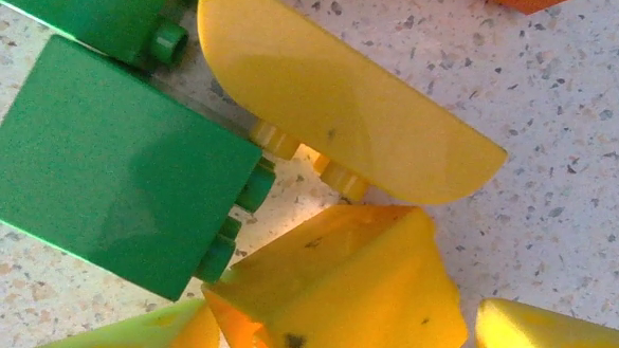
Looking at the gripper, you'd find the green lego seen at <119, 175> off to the left in this shot.
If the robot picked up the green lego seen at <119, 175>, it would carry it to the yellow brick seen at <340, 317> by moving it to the right in the frame.
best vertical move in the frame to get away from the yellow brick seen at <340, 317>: down
